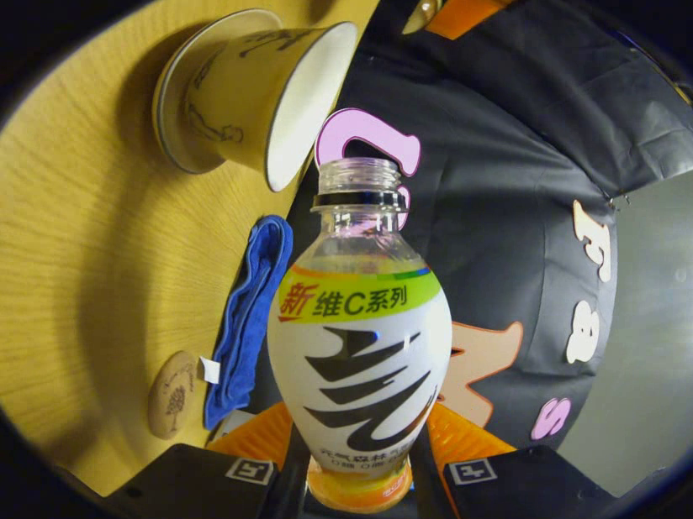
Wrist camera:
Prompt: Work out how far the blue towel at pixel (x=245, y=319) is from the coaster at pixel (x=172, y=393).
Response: Just about 6.4 in.

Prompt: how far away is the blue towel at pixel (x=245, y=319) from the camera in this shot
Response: Somewhere near 12.2 in.

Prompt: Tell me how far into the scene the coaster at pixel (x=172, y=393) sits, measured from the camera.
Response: 5.9 in.

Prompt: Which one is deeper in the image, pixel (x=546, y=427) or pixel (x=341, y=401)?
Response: Pixel (x=546, y=427).

